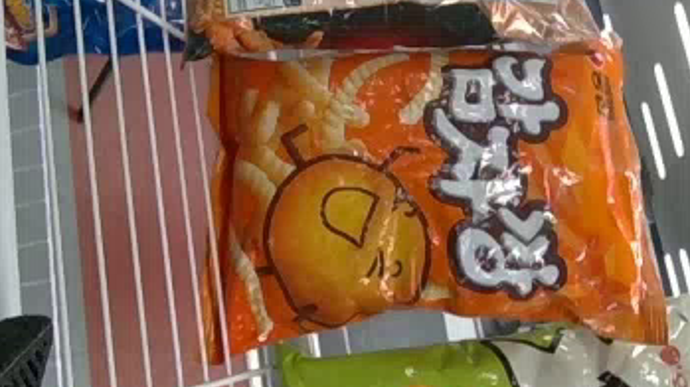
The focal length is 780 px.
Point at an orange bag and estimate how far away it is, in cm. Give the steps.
Location: (461, 182)
Endpoints: (218, 207), (641, 192)
Size in the image = sqrt((641 - 218)^2 + (207 - 192)^2) = 423 px
True size ≈ 21.0 cm
Distance = focal length * true size / size in the image = 780 * 21.0 / 423 = 38.7 cm
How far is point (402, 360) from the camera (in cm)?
38.5
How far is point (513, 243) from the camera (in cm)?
35.8
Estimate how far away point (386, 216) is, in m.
0.362
